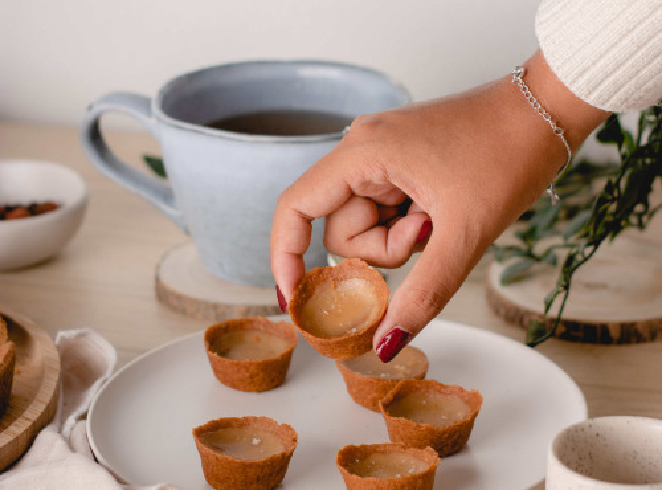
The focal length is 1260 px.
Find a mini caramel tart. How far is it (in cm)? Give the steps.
Pixel: (339, 307)
Opposite edges: (313, 346), (368, 266)
Size in the image = √((368 − 313)² + (346 − 266)²) = 97 px
Physical size ≈ 3.9 cm
Distance from the camera = focal length × physical size / size in the image = 1260 × 3.9 / 97 = 50.7 cm
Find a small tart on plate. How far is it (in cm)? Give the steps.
Pixel: (430, 415)
Opposite edges: (381, 411), (474, 419)
Size in the image = √((474 − 381)² + (419 − 411)²) = 93 px
Physical size ≈ 3.7 cm
Distance from the camera = focal length × physical size / size in the image = 1260 × 3.7 / 93 = 50.1 cm
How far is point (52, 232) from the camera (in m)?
0.651
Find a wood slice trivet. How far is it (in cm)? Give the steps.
Pixel: (208, 290)
Opposite edges: (156, 270), (278, 314)
Size in the image = √((278 − 156)² + (314 − 270)²) = 130 px
Physical size ≈ 6.4 cm
Distance from the camera = focal length × physical size / size in the image = 1260 × 6.4 / 130 = 62.0 cm
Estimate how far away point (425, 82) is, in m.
0.819
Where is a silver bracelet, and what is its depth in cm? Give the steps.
Pixel: (546, 117)
Opposite edges: (520, 66), (559, 199)
Size in the image = √((559 − 520)² + (199 − 66)²) = 139 px
Physical size ≈ 5.4 cm
Distance from the camera = focal length × physical size / size in the image = 1260 × 5.4 / 139 = 48.9 cm
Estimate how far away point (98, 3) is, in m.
0.844
